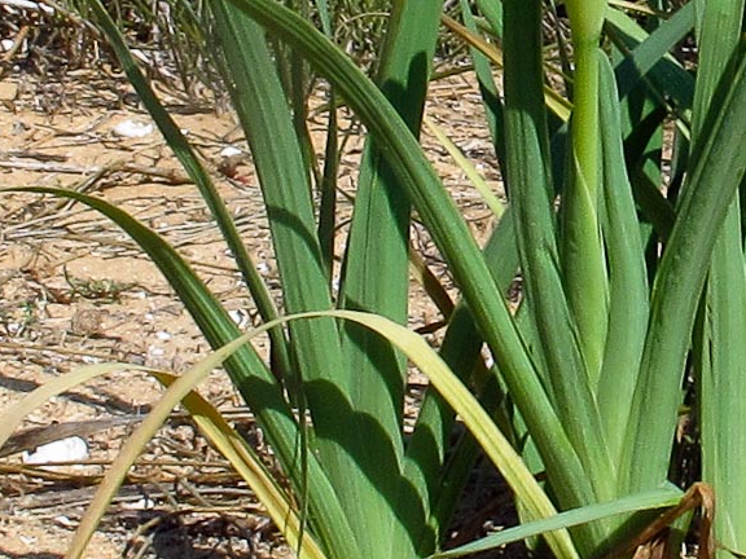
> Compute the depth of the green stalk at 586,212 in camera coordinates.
75.1 centimeters
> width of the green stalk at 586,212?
1.2 centimeters
